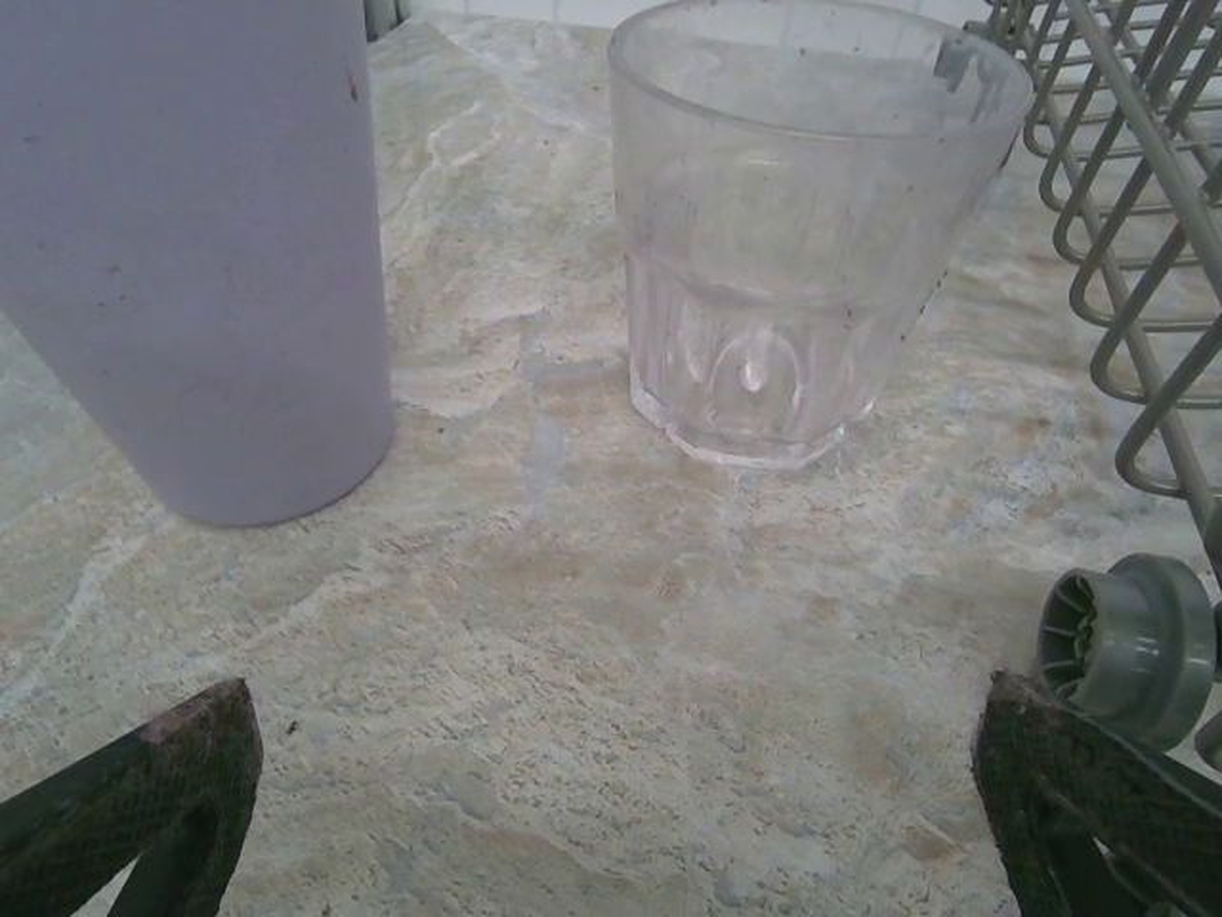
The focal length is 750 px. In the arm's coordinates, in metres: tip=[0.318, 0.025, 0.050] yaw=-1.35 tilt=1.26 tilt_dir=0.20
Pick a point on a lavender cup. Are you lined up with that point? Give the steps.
Lavender cup: pixel (191, 249)
Spot straight below the gripper: (604, 845)
Gap right in the image ≈ -0.069 m
Gap up in the image ≈ 0.065 m
Image right, in the arm's axes = (cos(yaw), sin(yaw)) = (cos(-1.35), sin(-1.35)) = (0.219, -0.976)
Image up, in the arm's axes = (-sin(yaw), cos(yaw)) = (0.976, 0.219)
Move = gap right × image right + gap up × image up = -0.069 × (0.219, -0.976) + 0.065 × (0.976, 0.219) = (0.048, 0.082) m
Goal = tip + move = (0.318, 0.025) + (0.048, 0.082) = (0.366, 0.107) m
Distance to move = √(0.048² + 0.082²) = 0.095 m
Lined up (within 0.02 m)? 0.095 ≥ 0.02, so no
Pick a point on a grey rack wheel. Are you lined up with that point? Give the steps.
Grey rack wheel: pixel (1133, 640)
Spot straight below the gripper: (604, 845)
Gap right in the image ≈ 0.088 m
Gap up in the image ≈ 0.022 m
Image right, in the arm's axes = (cos(yaw), sin(yaw)) = (cos(-1.35), sin(-1.35)) = (0.219, -0.976)
Image up, in the arm's axes = (-sin(yaw), cos(yaw)) = (0.976, 0.219)
Move = gap right × image right + gap up × image up = 0.088 × (0.219, -0.976) + 0.022 × (0.976, 0.219) = (0.041, -0.081) m
Goal = tip + move = (0.318, 0.025) + (0.041, -0.081) = (0.359, -0.056) m
Distance to move = √(0.041² + (-0.081)²) = 0.091 m
Lined up (within 0.02 m)? 0.091 ≥ 0.02, so no
